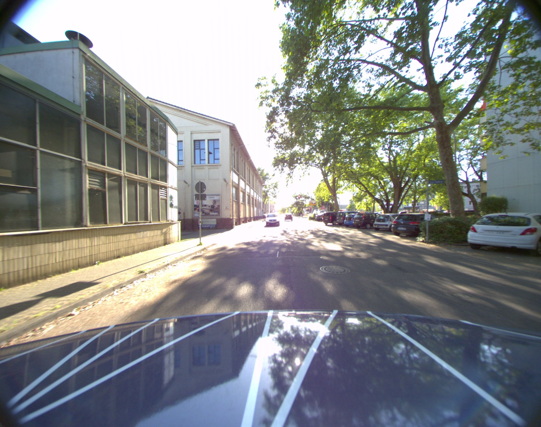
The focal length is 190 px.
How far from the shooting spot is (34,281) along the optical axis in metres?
4.27

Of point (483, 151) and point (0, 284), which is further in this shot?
point (483, 151)

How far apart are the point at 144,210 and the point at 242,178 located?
20533mm

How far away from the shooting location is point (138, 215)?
761 cm

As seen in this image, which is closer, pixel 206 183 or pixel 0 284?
pixel 0 284

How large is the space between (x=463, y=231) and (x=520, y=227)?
280 centimetres

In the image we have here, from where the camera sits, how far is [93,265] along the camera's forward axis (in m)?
5.62

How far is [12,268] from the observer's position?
3.92 meters

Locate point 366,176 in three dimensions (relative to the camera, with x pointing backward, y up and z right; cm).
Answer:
(-3328, 679, 1665)

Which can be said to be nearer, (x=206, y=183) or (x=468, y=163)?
(x=206, y=183)

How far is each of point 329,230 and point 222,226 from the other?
37.0 feet

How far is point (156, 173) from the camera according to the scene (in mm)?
8867

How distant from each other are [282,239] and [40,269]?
35.2ft

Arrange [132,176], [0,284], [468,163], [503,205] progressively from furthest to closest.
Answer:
[468,163] > [503,205] > [132,176] > [0,284]

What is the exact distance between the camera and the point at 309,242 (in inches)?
458

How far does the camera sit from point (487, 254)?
8.13 meters

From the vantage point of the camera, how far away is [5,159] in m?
5.42

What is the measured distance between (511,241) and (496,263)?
0.86m

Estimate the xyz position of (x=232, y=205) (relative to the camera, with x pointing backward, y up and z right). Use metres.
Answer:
(-21.02, 1.14, -4.34)

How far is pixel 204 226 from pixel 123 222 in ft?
45.6

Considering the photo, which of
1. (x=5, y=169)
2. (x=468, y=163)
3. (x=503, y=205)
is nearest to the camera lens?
(x=5, y=169)

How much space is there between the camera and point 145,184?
26.1 feet

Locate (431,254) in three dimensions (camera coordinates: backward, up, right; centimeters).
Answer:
(-843, -171, 709)
